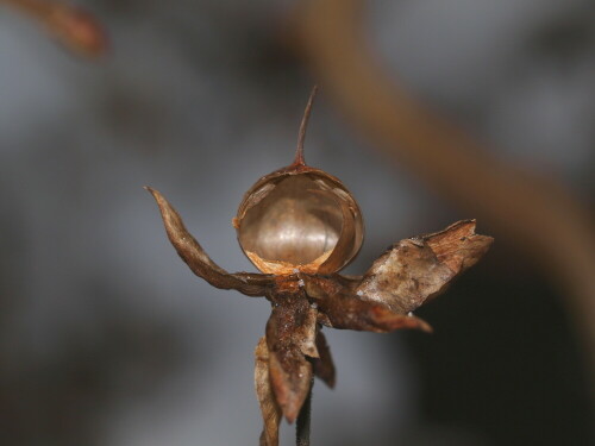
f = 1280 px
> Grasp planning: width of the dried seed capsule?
Approximately 0.7cm.
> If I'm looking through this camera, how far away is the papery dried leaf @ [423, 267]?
Approximately 6.8cm.
